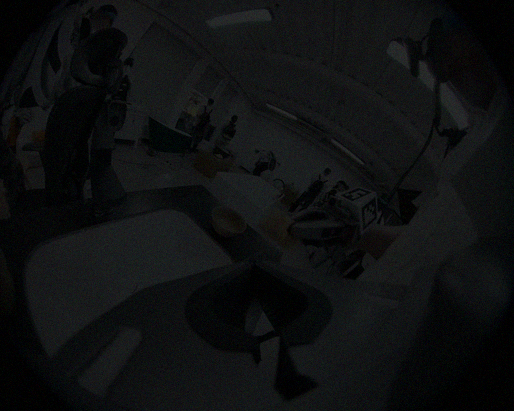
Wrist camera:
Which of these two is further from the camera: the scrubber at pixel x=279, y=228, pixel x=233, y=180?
pixel x=233, y=180

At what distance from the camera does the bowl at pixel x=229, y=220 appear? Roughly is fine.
0.4 m

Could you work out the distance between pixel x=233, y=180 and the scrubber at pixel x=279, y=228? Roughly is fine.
1.4 m

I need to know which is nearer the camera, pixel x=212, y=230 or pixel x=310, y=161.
pixel x=212, y=230

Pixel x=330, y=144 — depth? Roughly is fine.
3.4 m

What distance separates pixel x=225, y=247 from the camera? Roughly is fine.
0.3 m

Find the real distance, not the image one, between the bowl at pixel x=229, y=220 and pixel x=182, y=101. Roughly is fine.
3.8 m

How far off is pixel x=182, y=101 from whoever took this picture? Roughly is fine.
2.3 m

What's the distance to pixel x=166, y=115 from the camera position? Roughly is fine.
2.3 m

